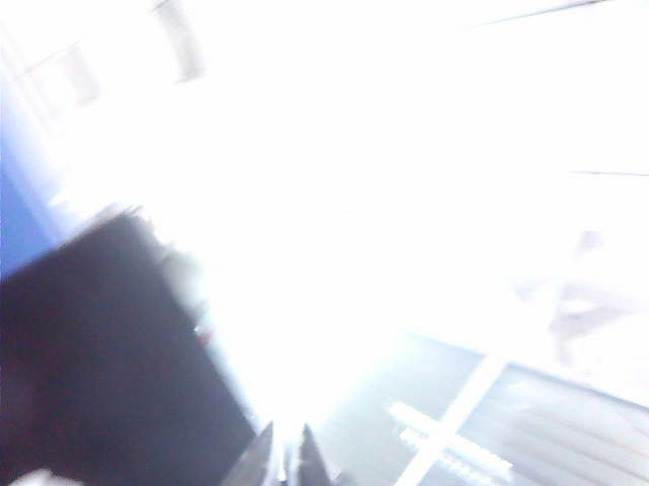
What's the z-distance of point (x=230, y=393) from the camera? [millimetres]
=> 594 mm
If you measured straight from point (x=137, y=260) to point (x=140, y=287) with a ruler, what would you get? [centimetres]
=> 3.1 cm
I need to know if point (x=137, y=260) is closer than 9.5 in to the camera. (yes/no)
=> no
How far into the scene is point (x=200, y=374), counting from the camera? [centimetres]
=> 57.2 cm
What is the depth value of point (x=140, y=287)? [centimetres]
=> 52.8 cm
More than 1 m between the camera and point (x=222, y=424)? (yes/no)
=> no
